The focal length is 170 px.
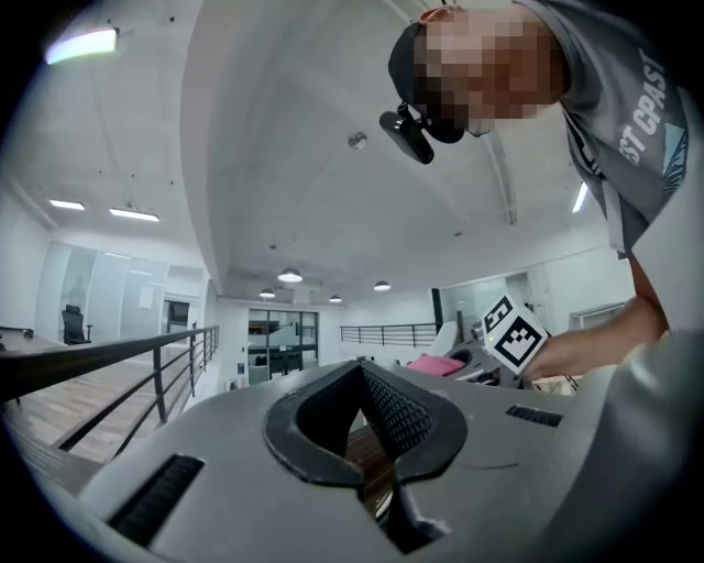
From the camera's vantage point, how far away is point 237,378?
5.553 meters

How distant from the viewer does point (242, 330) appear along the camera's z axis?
6.291m

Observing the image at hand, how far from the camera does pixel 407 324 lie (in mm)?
6419

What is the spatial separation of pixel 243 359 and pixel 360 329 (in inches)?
220.99

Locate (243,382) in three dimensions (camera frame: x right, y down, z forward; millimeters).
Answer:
(-4797, 4377, 5660)

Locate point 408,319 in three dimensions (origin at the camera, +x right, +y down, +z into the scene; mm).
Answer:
(2132, 1609, 6493)

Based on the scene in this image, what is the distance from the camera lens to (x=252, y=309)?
7004 mm

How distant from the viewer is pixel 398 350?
664.8 cm

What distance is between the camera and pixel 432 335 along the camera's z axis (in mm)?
5751

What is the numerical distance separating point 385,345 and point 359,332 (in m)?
1.678

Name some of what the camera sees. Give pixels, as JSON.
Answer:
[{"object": "cloth", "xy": [436, 360]}]

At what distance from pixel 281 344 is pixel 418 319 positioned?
6502 mm

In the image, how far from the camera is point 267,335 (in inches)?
284.08

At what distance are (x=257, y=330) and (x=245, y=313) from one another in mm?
1007

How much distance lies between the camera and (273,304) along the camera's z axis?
283.29 inches
